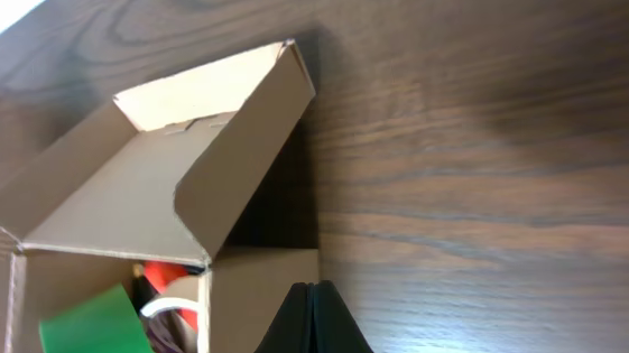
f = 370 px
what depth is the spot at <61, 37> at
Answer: 46.5 centimeters
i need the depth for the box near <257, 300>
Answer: 17.7 centimeters
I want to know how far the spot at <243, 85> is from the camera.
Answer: 24.8 centimeters
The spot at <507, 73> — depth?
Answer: 19.5 centimeters
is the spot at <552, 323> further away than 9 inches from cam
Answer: no
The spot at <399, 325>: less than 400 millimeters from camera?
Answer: yes
